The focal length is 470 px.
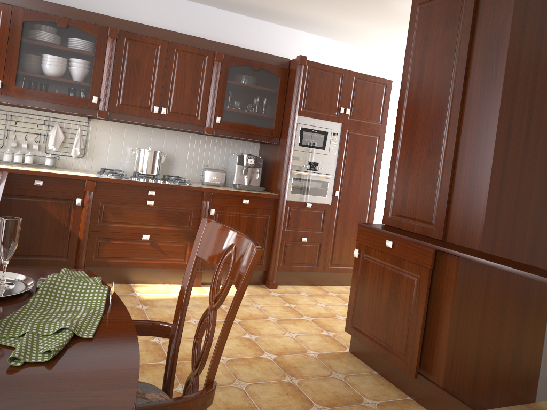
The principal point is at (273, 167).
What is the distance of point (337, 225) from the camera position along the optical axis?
14.5 ft

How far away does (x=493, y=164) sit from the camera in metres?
2.27

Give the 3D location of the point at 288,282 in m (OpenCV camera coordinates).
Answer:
(0.13, 1.04, 4.27)

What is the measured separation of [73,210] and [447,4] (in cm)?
284

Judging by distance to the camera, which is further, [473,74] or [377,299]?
[377,299]

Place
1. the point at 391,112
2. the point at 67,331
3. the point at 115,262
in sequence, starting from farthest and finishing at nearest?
the point at 391,112 > the point at 115,262 > the point at 67,331

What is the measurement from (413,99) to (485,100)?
0.50 metres

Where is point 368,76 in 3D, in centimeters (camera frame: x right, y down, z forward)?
(90, -86, 446)

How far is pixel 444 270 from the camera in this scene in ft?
7.53

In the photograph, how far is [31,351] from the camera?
0.72 m

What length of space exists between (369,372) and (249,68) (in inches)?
102

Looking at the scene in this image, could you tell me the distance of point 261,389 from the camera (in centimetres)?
227

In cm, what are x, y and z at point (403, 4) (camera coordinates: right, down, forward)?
(101, -127, 367)

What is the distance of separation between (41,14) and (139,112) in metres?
0.96

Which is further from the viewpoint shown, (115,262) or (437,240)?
(115,262)

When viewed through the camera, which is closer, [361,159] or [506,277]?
[506,277]

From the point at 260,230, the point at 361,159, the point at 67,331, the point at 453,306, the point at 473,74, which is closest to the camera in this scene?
the point at 67,331

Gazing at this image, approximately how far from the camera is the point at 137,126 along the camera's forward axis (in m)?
4.17

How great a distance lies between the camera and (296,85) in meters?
4.08

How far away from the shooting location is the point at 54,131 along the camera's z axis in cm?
382

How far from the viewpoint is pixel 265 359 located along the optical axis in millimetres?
2619

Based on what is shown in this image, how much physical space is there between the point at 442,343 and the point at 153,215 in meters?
2.31

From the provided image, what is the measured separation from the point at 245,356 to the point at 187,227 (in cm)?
144
